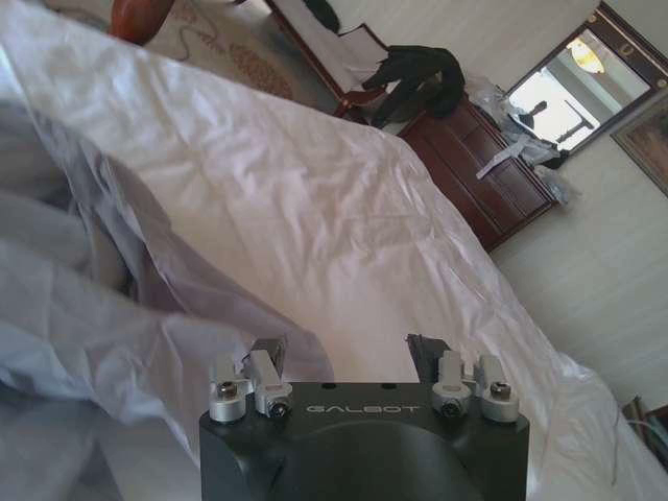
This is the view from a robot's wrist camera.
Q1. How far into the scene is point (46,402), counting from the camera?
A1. 29.7 cm

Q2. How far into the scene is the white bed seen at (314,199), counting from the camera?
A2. 81.5 cm

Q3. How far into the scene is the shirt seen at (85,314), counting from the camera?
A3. 30.8 cm

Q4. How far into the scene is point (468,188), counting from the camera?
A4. 300.8 cm

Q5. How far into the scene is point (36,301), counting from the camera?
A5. 29.6 cm

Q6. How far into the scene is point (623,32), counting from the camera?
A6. 277.7 cm

